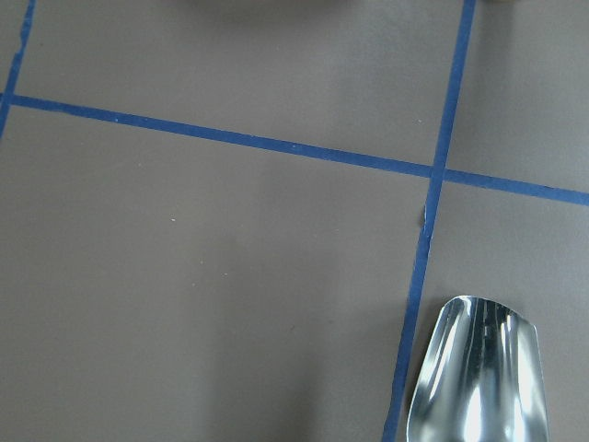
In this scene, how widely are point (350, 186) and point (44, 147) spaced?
282 mm

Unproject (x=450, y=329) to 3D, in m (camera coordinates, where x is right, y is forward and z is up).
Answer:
(0.121, 0.334, -0.086)

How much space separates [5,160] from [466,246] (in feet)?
1.38

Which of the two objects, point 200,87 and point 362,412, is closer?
point 362,412

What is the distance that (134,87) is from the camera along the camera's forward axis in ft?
1.27

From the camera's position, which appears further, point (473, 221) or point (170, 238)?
point (170, 238)

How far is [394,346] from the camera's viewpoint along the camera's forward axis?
1.132ft

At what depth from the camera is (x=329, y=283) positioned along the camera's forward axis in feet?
1.16

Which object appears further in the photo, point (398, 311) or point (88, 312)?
point (88, 312)

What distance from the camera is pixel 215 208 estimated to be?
1.216 feet

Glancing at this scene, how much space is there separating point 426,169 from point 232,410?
0.26 m

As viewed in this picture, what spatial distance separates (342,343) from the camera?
1.147 ft

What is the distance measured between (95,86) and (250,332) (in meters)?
0.27

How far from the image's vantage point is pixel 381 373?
0.34 metres

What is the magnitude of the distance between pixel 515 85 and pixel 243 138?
0.23 metres

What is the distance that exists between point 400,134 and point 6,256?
1.207ft

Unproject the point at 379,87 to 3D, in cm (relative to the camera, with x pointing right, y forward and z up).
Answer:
(7.2, 36.5, 11.3)

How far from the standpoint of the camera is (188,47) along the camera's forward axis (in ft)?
1.27

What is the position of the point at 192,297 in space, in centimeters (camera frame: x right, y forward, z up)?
(-8.8, 36.5, -6.7)

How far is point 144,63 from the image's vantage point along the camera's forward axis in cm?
39.0

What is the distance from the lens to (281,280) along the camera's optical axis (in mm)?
359
